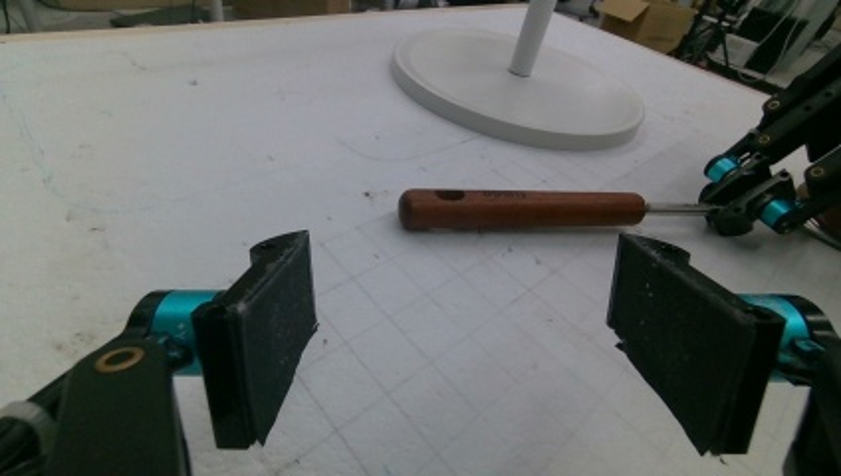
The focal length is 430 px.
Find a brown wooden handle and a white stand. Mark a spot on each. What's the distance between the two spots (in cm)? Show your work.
Brown wooden handle: pixel (433, 209), depth ≈ 19.7 cm
White stand: pixel (558, 106), depth ≈ 31.9 cm
Gap across the image ≈ 12.8 cm
Depth gap = 31.9 − 19.7 = 12.2 cm
Straight-line distance = √(gap across the image² + depth gap²) = √(12.8² + 12.2²) = 17.7 cm
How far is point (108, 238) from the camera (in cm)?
17.1
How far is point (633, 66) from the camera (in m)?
0.474
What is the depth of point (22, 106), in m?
0.228
